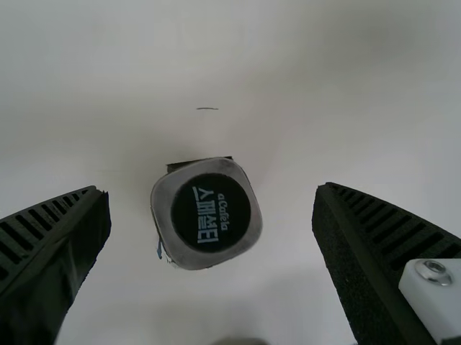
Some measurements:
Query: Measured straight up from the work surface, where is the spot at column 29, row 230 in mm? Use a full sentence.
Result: Measured up from the work surface, the spot at column 29, row 230 is at 208 millimeters.
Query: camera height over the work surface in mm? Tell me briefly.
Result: The camera is 302 millimeters above the work surface.
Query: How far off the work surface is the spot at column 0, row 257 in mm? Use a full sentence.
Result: Relative to the work surface, the height of the spot at column 0, row 257 is 220 millimeters.
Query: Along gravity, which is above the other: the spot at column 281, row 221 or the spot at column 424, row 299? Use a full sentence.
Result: Of the spot at column 281, row 221 and the spot at column 424, row 299, the spot at column 424, row 299 is higher.
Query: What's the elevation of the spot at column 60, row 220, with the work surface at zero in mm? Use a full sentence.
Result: The spot at column 60, row 220 is 203 millimeters above the work surface.
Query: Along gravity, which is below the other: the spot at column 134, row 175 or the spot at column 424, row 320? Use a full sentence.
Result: Of the spot at column 134, row 175 and the spot at column 424, row 320, the spot at column 134, row 175 is lower.
